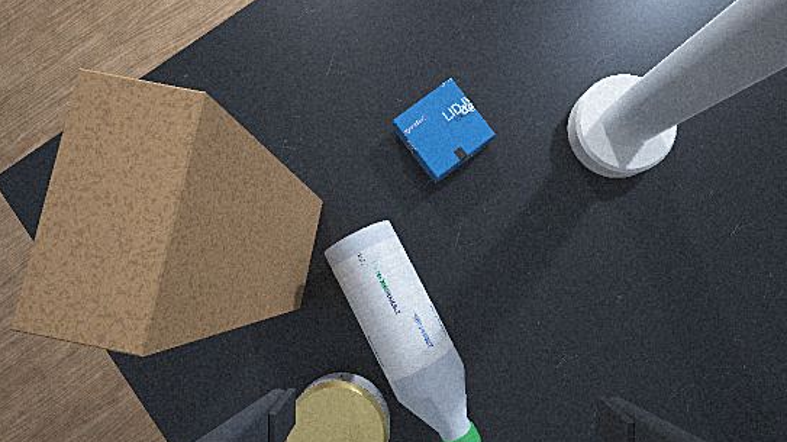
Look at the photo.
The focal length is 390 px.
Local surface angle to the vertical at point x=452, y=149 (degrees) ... 90 degrees
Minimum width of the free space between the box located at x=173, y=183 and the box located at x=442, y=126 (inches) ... 3.6 inches
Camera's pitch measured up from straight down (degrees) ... 8 degrees
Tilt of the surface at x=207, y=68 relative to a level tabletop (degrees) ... 0 degrees
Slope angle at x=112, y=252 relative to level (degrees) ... 0 degrees
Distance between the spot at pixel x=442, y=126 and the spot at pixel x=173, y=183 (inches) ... 9.6 inches
